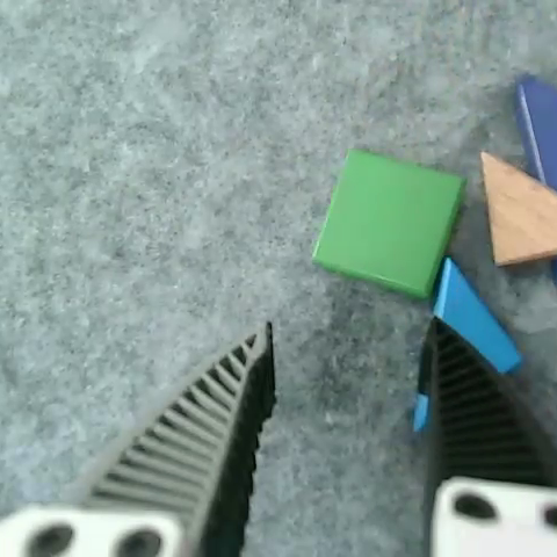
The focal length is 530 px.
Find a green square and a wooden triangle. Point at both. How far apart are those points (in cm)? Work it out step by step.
Green square: pixel (385, 231), depth ≈ 13.6 cm
Wooden triangle: pixel (537, 223), depth ≈ 12.7 cm
Difference in the image plane ≈ 3.5 cm
Depth difference = 13.6 − 12.7 = 0.9 cm
Straight-line distance = √(difference in the image plane² + depth difference²) = √(3.5² + 0.9²) = 3.6 cm
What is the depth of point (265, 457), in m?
0.136
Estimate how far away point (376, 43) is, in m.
0.156
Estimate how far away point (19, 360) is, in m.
0.146
